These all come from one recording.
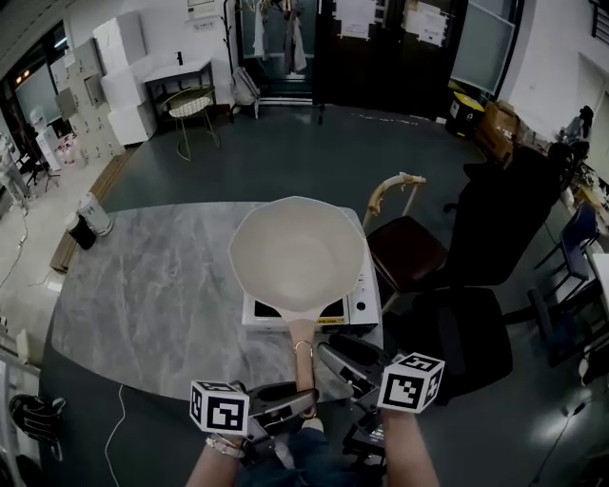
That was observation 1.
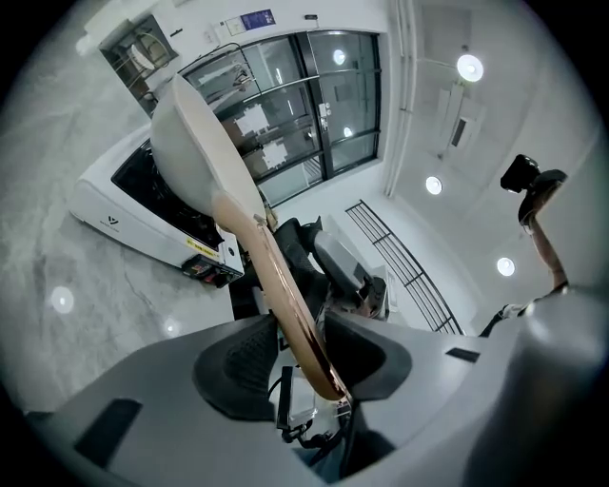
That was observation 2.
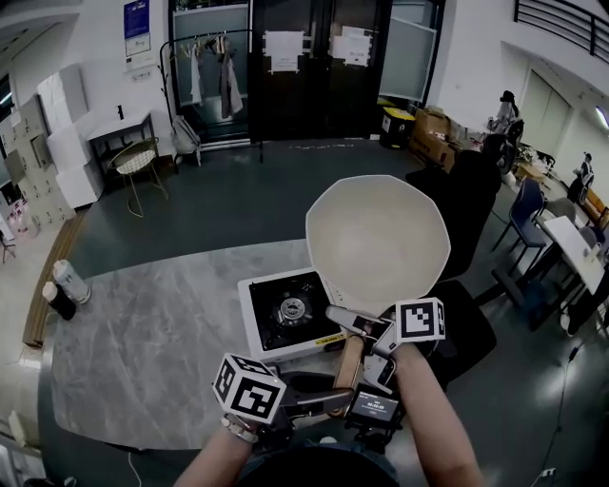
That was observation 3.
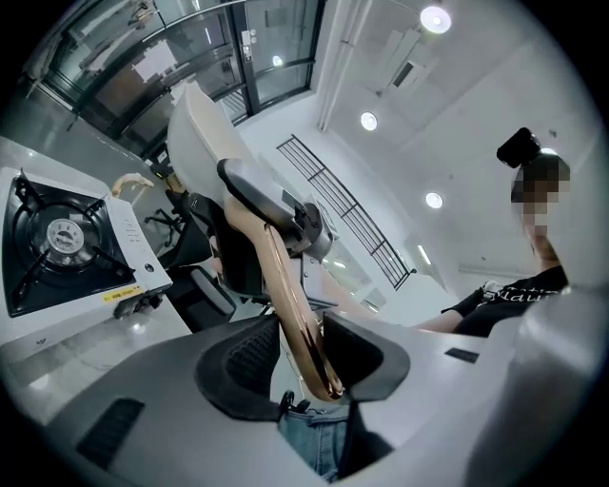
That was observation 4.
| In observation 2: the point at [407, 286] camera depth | 3.23 m |
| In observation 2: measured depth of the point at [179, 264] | 0.20 m |
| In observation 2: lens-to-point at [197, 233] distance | 0.23 m |
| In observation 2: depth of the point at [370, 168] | 3.81 m |
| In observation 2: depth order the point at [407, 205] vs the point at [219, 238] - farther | The point at [407, 205] |
